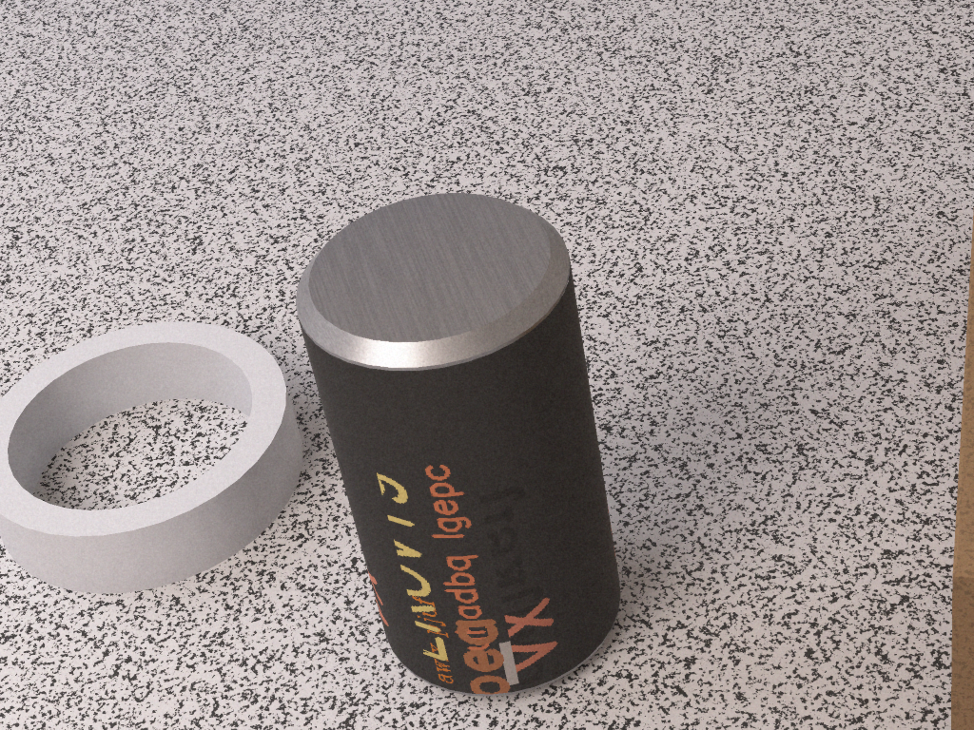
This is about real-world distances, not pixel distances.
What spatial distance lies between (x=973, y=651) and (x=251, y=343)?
263 millimetres

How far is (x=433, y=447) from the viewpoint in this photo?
0.435 meters

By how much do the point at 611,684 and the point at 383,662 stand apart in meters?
0.064

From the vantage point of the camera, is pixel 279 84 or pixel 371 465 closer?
pixel 371 465

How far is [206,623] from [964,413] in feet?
0.733

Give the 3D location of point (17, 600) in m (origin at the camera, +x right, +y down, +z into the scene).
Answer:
(-0.139, 0.070, 0.553)

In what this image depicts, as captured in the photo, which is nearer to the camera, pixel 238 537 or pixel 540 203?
pixel 238 537

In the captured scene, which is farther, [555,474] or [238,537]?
[238,537]

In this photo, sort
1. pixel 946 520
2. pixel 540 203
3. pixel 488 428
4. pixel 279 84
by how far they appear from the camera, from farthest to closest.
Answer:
1. pixel 279 84
2. pixel 540 203
3. pixel 946 520
4. pixel 488 428

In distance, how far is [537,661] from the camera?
0.485m

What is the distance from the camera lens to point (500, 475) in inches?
17.45

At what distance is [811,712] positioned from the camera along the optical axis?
47.7cm

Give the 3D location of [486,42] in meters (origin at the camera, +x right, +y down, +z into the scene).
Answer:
(0.000, -0.131, 0.761)

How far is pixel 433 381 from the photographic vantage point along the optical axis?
42.2 cm

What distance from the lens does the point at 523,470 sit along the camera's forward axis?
0.445 metres

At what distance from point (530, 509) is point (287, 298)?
0.217 metres

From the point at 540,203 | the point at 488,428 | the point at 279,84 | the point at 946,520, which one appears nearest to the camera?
the point at 488,428

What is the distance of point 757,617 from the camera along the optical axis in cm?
50.4

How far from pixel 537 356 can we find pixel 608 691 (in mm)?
109

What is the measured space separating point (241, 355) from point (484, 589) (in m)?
0.155

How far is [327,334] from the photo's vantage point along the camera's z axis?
430 millimetres

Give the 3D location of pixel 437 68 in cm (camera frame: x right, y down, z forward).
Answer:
(-2.0, -11.9, 75.1)

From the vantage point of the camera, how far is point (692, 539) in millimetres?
530
